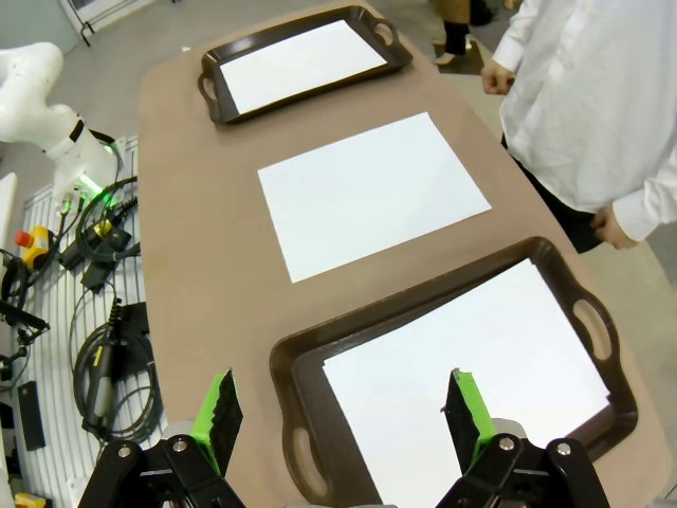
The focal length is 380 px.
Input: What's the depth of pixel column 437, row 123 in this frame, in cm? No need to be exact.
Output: roughly 59 cm
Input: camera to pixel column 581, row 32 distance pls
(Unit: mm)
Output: roughly 406 mm
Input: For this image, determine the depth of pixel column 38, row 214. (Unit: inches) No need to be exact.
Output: roughly 32 in
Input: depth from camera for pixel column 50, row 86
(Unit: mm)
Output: roughly 549 mm
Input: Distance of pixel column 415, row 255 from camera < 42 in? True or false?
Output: true
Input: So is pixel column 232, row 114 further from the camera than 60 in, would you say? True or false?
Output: false
